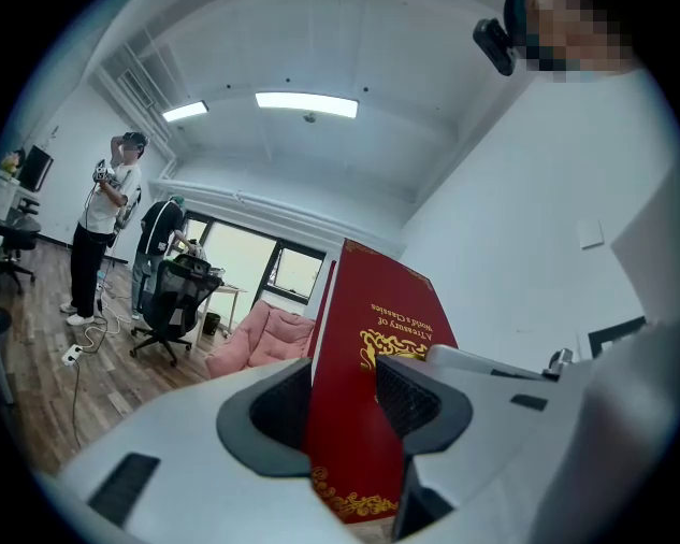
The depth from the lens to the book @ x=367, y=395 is 0.1 meters.
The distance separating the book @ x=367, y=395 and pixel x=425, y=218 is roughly 2.0 meters.
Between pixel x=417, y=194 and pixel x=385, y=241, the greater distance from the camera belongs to pixel x=417, y=194.
